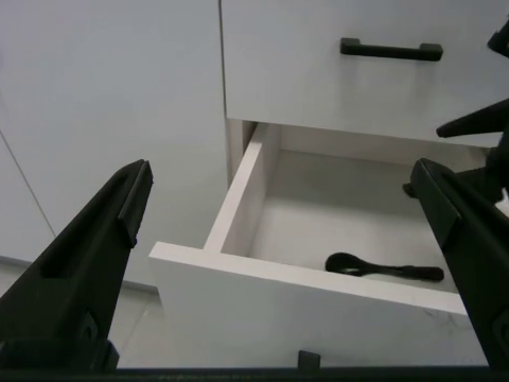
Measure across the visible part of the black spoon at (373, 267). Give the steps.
True size ≈ 16.1 cm
Opposite edges: (327, 260), (442, 278)
Apparent size = √((442 - 327)² + (278 - 260)²) = 116 px
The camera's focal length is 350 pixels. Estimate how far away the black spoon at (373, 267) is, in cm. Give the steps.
Depth = focal length · true size / apparent size = 350 · 16.1 / 116 = 48.6 cm
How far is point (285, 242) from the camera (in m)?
0.532
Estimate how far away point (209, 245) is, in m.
0.355
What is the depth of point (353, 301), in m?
0.278
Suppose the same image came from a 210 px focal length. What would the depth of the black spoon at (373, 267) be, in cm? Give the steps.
Depth = focal length · true size / apparent size = 210 · 16.1 / 116 = 29.1 cm
